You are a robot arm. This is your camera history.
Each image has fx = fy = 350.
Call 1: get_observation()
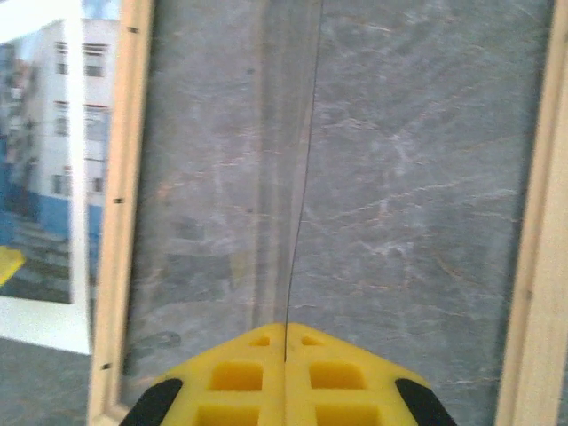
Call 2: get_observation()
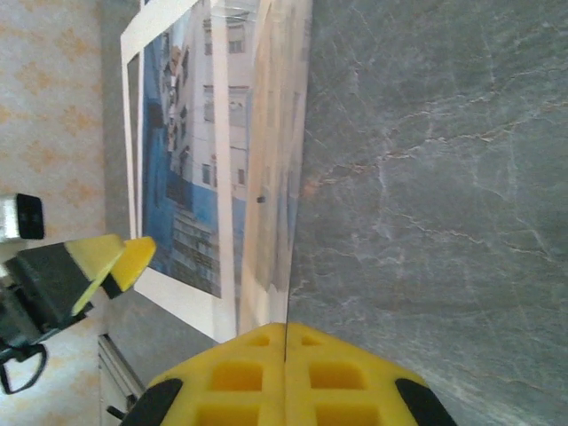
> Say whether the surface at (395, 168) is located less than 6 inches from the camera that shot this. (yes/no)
No
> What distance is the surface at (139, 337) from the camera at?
Approx. 22.1 inches
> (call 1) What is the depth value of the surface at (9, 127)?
Approx. 16.1 inches
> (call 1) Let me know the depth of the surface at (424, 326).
Approx. 8.8 inches
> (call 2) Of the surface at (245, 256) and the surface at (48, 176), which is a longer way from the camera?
The surface at (48, 176)
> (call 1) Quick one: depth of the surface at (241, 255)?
Approx. 11.0 inches
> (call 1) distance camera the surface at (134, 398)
Approx. 12.9 inches
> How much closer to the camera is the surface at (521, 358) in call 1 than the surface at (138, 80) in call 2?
12.0 inches
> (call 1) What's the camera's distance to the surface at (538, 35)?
Approx. 7.8 inches
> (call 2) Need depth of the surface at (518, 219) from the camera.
Approx. 6.2 inches
